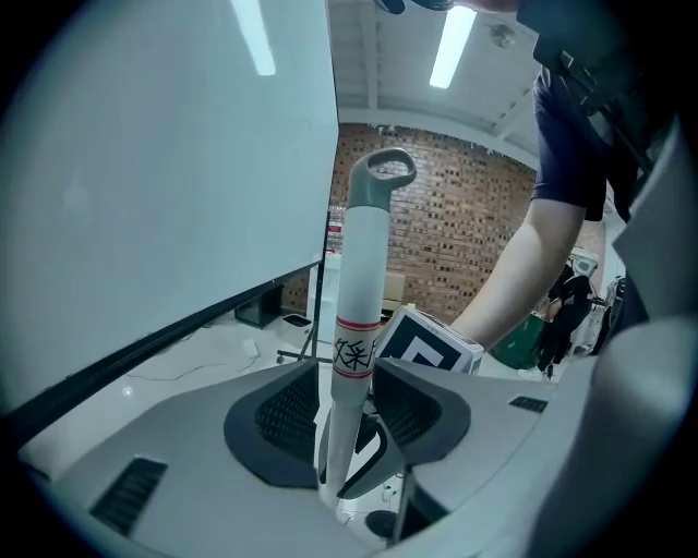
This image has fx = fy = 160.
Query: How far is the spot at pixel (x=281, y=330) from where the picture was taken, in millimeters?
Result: 1630 millimeters
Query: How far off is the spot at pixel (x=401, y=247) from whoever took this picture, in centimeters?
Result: 169.6 centimeters
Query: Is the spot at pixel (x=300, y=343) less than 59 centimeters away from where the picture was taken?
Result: Nope
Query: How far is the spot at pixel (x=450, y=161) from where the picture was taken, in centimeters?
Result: 148.1 centimeters
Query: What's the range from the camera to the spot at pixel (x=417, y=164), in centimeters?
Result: 154.8 centimeters
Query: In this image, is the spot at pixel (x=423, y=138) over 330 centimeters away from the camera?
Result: Nope
